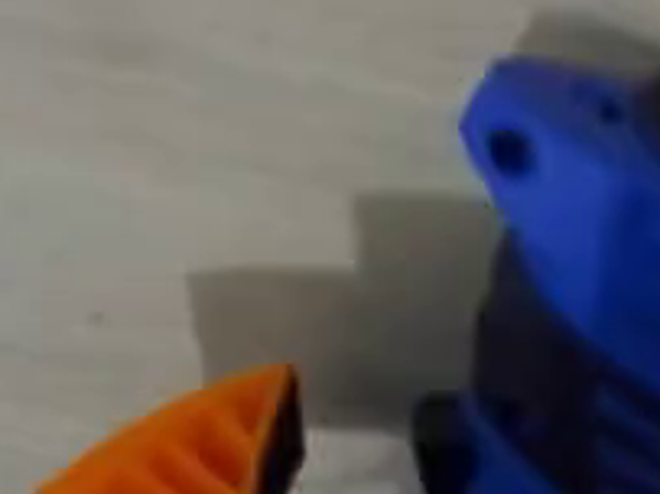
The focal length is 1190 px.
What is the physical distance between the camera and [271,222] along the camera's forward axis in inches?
8.10

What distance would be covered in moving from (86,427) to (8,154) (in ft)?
0.19

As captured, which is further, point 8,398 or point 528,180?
point 8,398

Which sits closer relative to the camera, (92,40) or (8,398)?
(92,40)

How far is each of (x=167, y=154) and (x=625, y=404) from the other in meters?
0.09

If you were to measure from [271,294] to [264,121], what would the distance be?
0.105 feet

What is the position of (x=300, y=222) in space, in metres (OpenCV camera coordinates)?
(-0.004, -0.004, 0.204)

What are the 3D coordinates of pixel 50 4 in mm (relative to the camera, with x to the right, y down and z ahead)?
(-41, -36, 198)

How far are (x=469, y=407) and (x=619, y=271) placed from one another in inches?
1.51

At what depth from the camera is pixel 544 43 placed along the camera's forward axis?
0.581 ft

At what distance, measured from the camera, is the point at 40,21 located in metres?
0.20

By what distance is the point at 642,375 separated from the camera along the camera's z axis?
0.598 ft

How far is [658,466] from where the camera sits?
0.18 m

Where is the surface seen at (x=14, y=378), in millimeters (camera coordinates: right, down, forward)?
(-58, 25, 238)

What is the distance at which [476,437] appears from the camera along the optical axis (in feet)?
0.65

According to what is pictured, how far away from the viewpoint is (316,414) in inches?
8.83

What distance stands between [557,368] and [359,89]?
5.4 cm

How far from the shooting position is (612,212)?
0.583 ft

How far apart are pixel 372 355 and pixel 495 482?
0.107 feet

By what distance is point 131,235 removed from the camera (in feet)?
0.70
